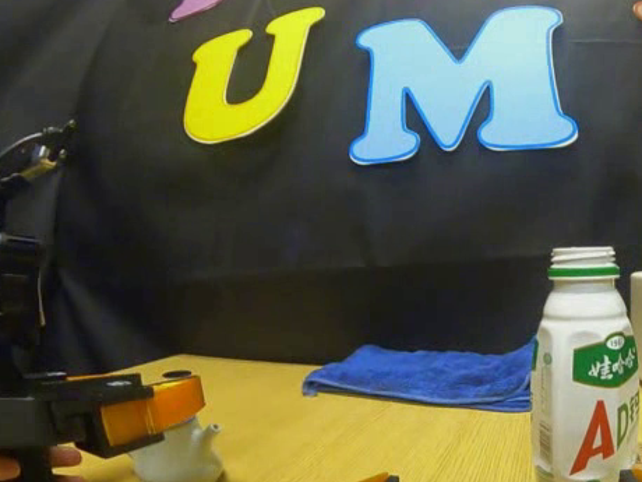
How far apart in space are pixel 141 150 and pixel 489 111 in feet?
2.33

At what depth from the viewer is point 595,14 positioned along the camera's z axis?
546 millimetres

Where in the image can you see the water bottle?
[584, 400]

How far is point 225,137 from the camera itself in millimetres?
803

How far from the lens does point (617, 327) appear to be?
0.596 feet

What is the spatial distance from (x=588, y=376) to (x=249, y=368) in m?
0.64

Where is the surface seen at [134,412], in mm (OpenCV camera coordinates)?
(-135, 116, 261)

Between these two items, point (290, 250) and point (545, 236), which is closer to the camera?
point (545, 236)

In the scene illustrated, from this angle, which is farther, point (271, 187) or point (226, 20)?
point (226, 20)

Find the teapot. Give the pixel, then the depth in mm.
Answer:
[180,458], 306 mm

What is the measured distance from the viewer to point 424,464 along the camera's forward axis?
1.088ft

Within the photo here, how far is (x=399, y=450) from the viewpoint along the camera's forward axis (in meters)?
0.37

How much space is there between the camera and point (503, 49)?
597 millimetres

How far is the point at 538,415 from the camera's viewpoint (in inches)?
8.25

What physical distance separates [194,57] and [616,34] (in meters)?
0.82

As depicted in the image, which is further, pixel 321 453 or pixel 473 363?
pixel 473 363

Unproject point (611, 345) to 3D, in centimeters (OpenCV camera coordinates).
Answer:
(14.1, 5.9, 18.0)

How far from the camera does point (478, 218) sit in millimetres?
599
